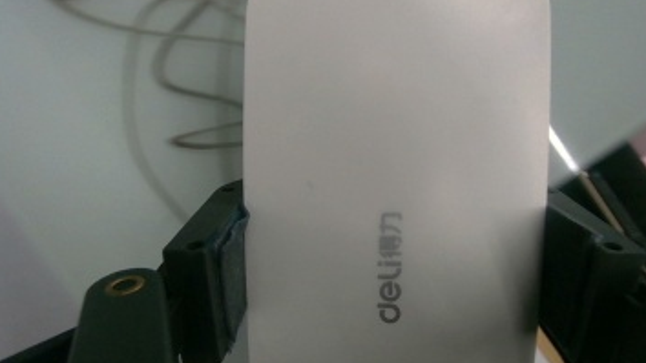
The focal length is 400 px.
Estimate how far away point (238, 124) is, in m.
0.11
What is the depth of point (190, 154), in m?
0.12
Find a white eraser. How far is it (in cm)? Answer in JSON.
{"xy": [398, 62], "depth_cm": 7.8}
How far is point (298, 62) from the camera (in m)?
0.08
